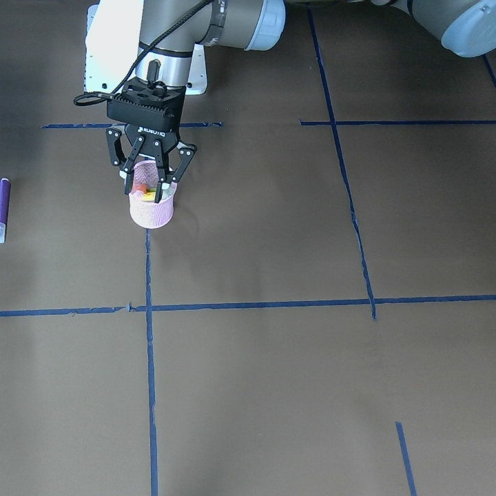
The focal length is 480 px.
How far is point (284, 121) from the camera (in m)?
1.02
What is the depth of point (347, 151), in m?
1.00
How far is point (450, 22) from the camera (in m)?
0.73
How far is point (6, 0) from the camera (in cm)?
112.5
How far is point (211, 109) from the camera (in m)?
1.02
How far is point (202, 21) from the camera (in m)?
0.61
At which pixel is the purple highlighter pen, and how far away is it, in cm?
(3, 216), 88.2 cm
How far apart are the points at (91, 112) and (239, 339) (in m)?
0.56
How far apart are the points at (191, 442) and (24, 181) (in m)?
0.57
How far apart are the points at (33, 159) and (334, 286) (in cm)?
63.4
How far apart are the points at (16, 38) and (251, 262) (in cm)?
73.5
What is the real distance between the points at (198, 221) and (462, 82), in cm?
71.4
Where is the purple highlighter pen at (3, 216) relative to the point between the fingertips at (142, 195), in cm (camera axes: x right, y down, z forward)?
-26.9, 2.5, 11.5
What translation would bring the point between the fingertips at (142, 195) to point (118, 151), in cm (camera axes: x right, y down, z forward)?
-3.5, -6.4, -3.7
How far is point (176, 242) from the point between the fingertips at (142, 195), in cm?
15.2
